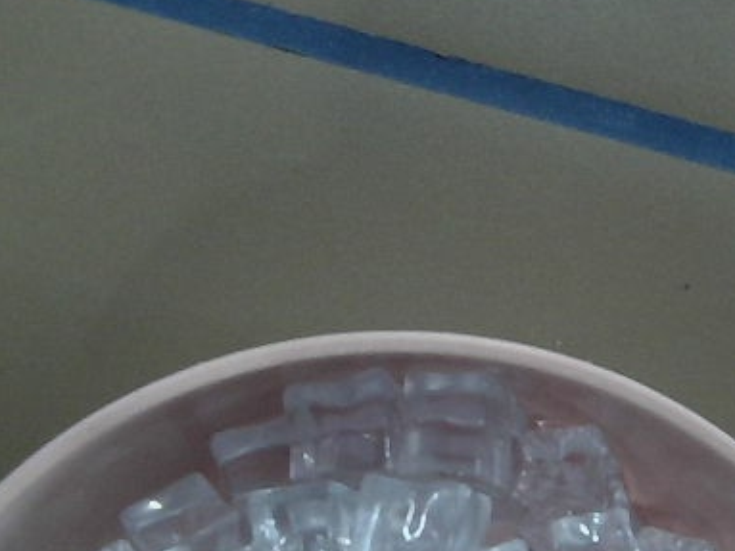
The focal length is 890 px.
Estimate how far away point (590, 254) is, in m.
0.245
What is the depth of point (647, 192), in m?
0.243
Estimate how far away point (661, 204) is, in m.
0.244
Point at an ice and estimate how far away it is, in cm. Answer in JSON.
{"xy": [340, 415], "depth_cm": 19.1}
